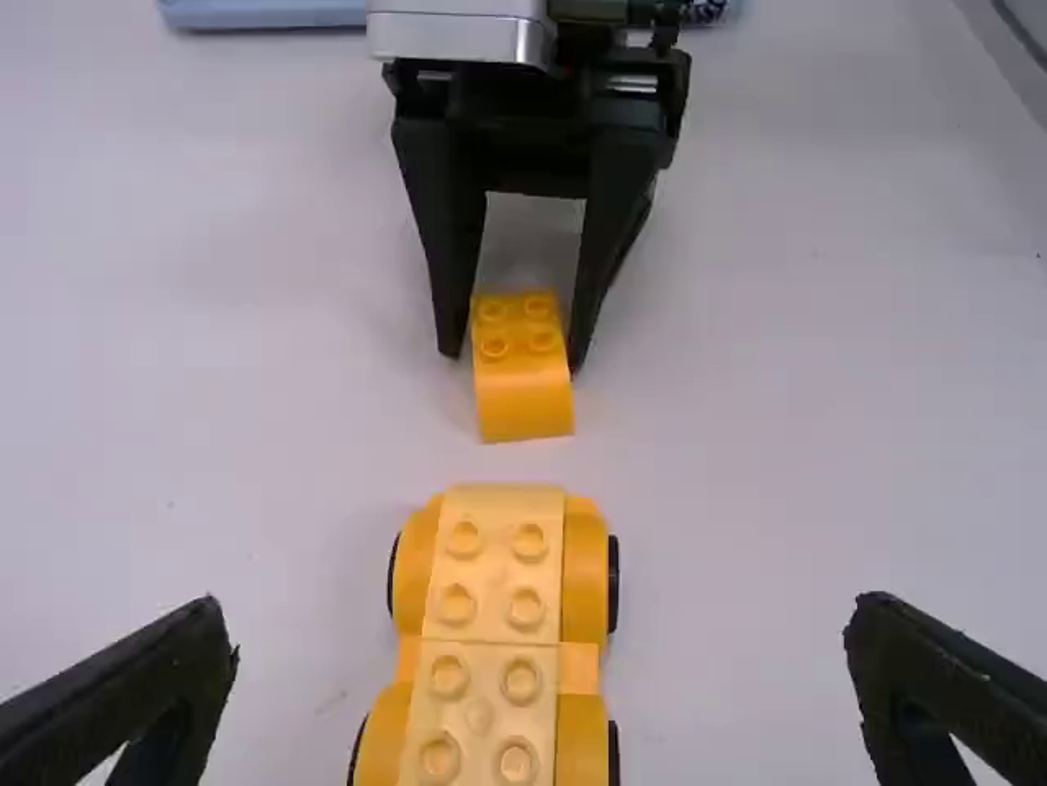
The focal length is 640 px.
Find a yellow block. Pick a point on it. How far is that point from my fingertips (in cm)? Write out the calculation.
Where the fingertips would meet: pixel (540, 631), depth ~ 9.5 cm
Yellow block: pixel (521, 375), depth ~ 21.3 cm
Ahead = object depth - fingertip depth = 21.3 - 9.5 = 11.8 cm
Right of the fingertips ~ -0.6 cm
Down from the fingertips ~ -4.2 cm
Total distance = sqrt(ahead**2 + right**2 + down**2) = sqrt(11.8**2 + (-0.6)**2 + (-4.2)**2) = 12.5 cm
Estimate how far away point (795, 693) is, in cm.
17.2
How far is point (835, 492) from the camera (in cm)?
20.6
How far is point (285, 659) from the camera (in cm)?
18.2
